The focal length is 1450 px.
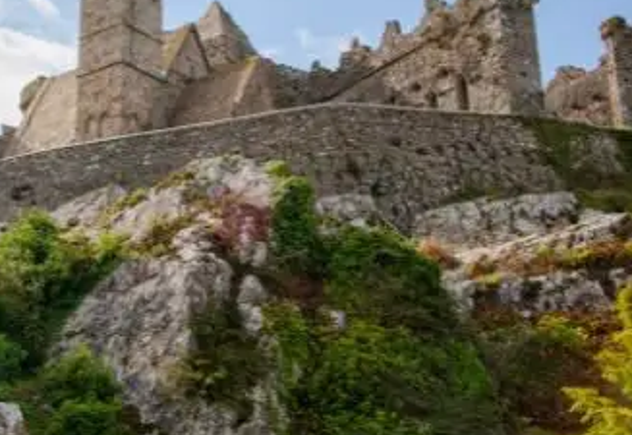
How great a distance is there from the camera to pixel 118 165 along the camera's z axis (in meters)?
35.0

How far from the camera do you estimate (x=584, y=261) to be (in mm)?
29515

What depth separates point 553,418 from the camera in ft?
86.4

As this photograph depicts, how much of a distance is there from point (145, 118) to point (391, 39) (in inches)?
378

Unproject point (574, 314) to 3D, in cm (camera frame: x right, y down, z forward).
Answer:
(484, 180, 2836)

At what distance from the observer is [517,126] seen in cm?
3694

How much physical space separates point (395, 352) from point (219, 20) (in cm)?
3177

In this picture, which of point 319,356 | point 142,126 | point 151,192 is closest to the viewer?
point 319,356

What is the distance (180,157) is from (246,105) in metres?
10.3

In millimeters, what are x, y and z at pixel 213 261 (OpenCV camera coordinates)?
(-1942, 846, 27653)

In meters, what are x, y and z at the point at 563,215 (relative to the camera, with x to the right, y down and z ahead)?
(5.67, -0.06, 34.62)

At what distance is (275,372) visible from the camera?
2566cm

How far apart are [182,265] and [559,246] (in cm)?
791

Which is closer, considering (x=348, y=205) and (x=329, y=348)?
(x=329, y=348)

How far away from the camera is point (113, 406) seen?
964 inches

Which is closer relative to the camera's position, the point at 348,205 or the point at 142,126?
the point at 348,205

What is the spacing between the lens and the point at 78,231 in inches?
1267

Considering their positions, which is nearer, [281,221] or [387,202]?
[281,221]

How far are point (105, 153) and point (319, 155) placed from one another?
5252mm

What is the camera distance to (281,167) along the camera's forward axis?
3095cm

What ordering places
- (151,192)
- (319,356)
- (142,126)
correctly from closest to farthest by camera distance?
(319,356) → (151,192) → (142,126)

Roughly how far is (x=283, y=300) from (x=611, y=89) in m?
20.6

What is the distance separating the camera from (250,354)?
2601 cm
